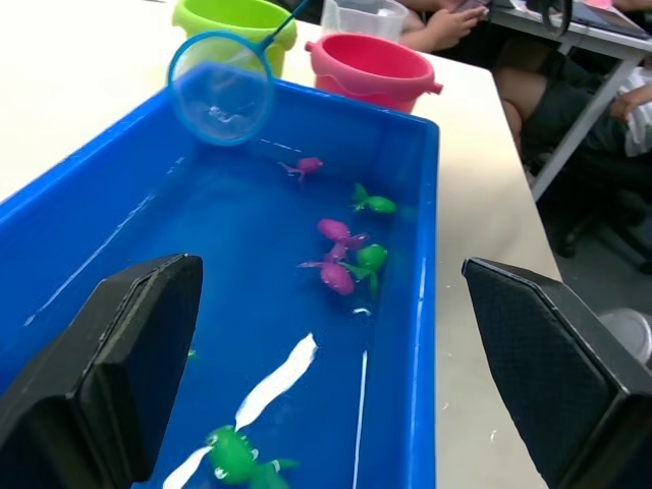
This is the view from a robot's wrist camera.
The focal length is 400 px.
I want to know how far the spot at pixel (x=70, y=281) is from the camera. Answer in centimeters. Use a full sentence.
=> As far as I can tell, the spot at pixel (x=70, y=281) is 20.7 cm from the camera.
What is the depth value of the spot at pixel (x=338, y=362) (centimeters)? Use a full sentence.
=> The estimated depth of the spot at pixel (x=338, y=362) from the camera is 21.8 cm.
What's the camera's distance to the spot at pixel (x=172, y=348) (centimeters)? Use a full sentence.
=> In this image, the depth of the spot at pixel (x=172, y=348) is roughly 7.5 cm.
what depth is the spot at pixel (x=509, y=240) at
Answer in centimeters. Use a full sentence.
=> The depth of the spot at pixel (x=509, y=240) is 36.0 cm.
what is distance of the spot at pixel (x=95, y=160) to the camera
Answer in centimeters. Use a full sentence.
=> The distance between the camera and the spot at pixel (x=95, y=160) comes out to 20.8 cm.
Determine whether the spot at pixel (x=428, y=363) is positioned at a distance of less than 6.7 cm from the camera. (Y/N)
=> N
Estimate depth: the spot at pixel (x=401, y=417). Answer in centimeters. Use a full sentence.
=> The camera is separated from the spot at pixel (x=401, y=417) by 14.7 cm.
